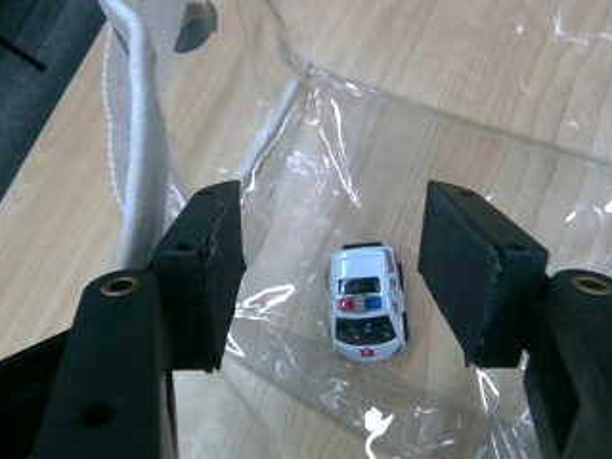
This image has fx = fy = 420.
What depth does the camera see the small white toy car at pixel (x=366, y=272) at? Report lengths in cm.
21.0 centimetres
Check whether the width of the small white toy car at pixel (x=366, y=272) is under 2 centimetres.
no
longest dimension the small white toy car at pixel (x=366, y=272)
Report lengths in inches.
2.4 inches
